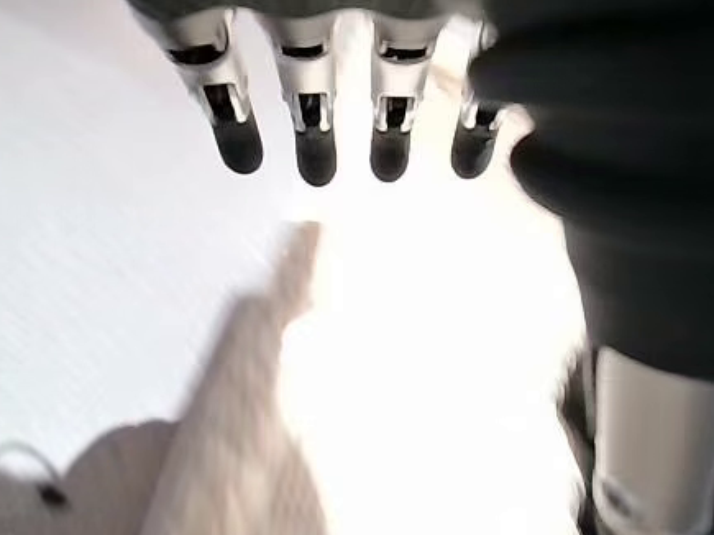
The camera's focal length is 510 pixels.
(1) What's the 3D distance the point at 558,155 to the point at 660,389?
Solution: 0.043 m
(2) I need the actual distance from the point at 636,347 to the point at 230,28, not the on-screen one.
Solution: 0.098 m
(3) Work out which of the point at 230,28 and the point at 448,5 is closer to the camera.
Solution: the point at 448,5
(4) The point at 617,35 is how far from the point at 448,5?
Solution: 0.021 m
